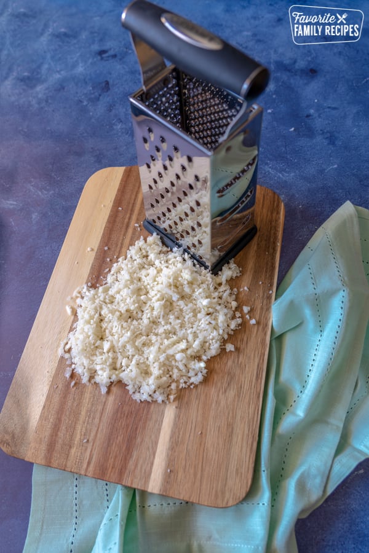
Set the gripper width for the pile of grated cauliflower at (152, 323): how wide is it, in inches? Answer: 8.3 in
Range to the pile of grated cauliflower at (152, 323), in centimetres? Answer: 84.0 cm
